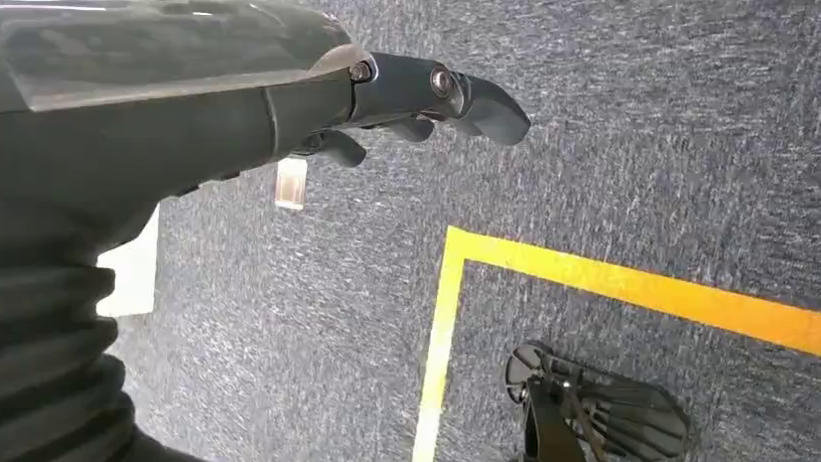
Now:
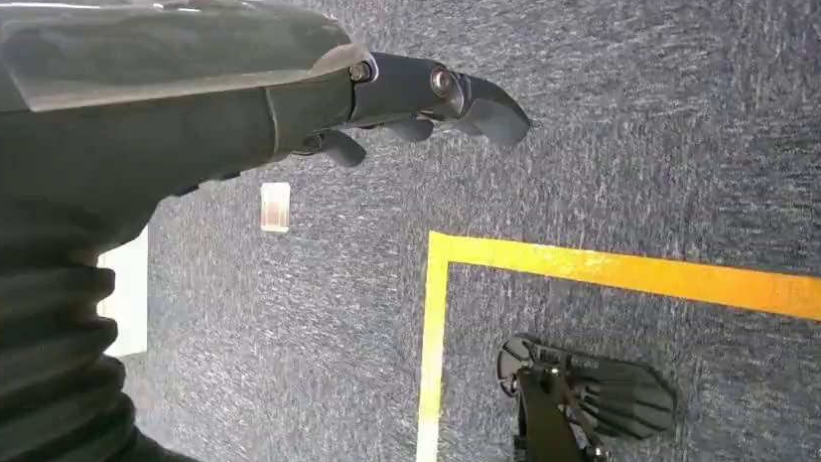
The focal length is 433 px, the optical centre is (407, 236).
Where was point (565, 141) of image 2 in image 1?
[601, 148]
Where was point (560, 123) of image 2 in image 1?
[597, 128]
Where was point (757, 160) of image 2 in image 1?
[810, 190]
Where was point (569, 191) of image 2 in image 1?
[599, 200]
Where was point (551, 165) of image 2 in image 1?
[583, 171]
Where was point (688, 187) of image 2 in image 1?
[729, 210]
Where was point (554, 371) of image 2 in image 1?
[565, 384]
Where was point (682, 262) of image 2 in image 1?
[712, 288]
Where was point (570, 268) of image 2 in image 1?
[591, 280]
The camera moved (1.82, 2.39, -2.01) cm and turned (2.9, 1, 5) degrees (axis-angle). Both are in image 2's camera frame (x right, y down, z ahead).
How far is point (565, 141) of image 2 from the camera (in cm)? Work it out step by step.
In image 1: (601, 148)
Lens distortion: small
With the camera's turn undone = (601, 148) rotated by (-2.9, -1, -5) degrees = (583, 155)
Shift in x = 583 - 565 = 18 px
Pixels from centre = 583 - 407 = 176 px
Depth = (focal length * move right - pixels from centre * move ahead) / shift = (433 * 1.82 - 176 * (-2.01)) / 18 = (788.06 - (-353.76)) / 18 = 1141.82 / 18 = 63.4 cm
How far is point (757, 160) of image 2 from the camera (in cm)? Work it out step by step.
In image 1: (810, 190)
Lens distortion: small
With the camera's turn undone = (810, 190) rotated by (-2.9, -1, -5) degrees = (789, 179)
Shift in x = 789 - 757 = 32 px
Pixels from centre = 789 - 407 = 382 px
Depth = (focal length * move right - pixels from centre * move ahead) / shift = (433 * 1.82 - 382 * (-2.01)) / 32 = (788.06 - (-767.82)) / 32 = 1555.88 / 32 = 48.6 cm
